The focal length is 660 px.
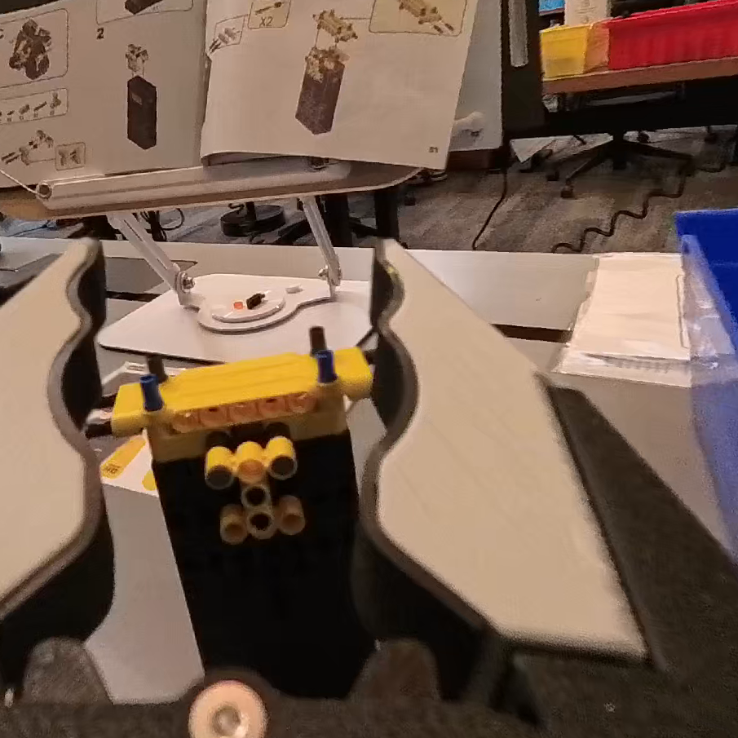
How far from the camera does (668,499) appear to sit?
8.6 cm

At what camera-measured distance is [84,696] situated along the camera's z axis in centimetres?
5.6

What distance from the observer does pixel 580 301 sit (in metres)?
0.514

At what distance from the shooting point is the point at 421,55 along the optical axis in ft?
1.109

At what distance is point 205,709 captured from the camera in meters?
0.055

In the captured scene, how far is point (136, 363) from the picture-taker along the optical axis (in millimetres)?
483

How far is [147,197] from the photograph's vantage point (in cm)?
39.8

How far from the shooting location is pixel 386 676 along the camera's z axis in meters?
0.063
